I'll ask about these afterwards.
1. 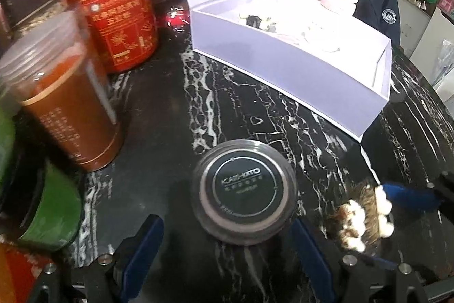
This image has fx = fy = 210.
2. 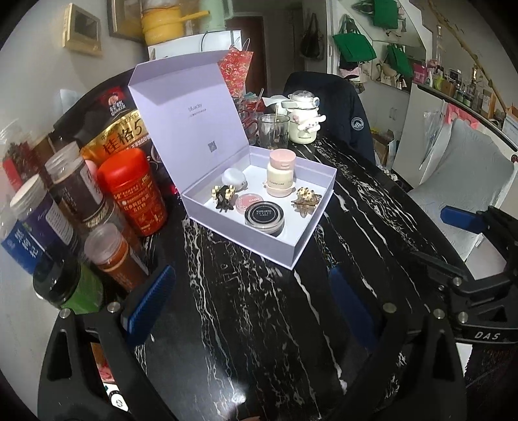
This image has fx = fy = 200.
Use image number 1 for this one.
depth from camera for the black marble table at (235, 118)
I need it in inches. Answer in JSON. {"estimate_in": 7.4}
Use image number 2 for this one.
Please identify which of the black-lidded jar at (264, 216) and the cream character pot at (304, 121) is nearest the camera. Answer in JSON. {"estimate": "black-lidded jar"}
